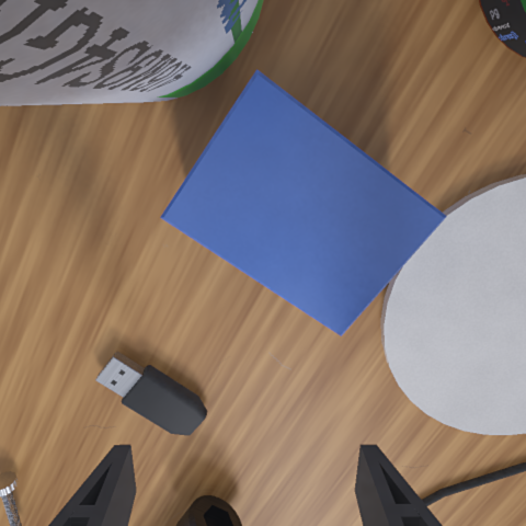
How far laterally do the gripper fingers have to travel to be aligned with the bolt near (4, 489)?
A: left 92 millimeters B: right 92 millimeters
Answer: A
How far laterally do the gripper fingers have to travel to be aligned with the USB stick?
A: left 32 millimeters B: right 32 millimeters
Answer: A
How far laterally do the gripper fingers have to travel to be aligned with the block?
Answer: right 12 millimeters
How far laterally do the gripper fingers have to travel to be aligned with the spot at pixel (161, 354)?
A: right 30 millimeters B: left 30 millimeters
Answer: B
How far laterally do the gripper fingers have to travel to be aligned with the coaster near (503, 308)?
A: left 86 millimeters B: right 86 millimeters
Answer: B
